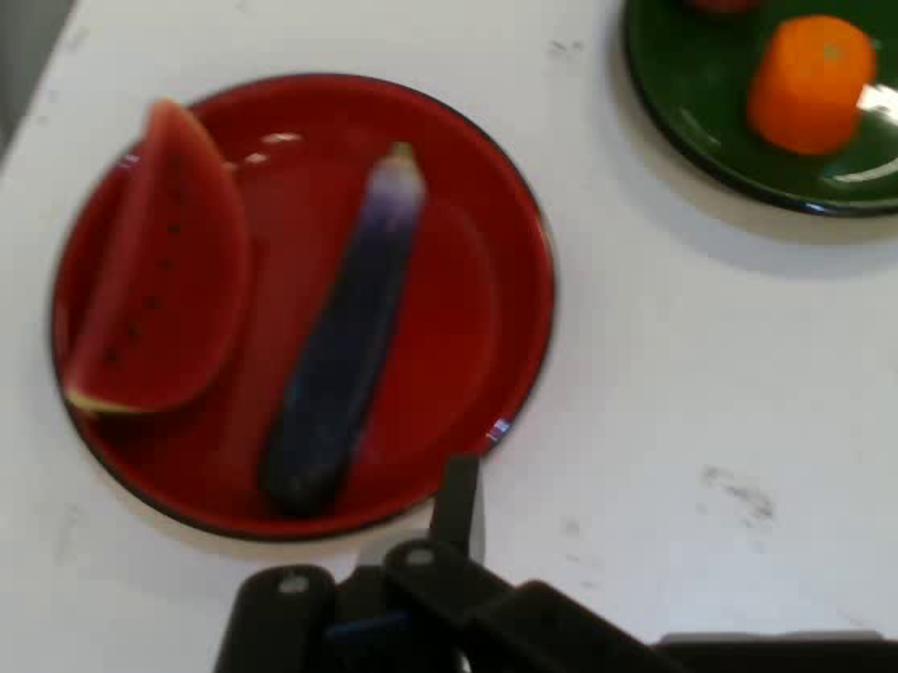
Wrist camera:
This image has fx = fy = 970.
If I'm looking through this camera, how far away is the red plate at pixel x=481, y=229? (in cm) Approx. 50.5 centimeters.
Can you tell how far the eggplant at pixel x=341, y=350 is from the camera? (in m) Approx. 0.449 meters.
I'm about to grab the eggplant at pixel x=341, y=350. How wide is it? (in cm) Approx. 3.6 centimeters.
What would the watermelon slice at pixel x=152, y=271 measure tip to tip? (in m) Approx. 0.138 meters.
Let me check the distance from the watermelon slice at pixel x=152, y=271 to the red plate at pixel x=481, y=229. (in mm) Approx. 162 millimeters.
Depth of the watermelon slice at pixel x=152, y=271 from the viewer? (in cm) Approx. 43.5 centimeters.
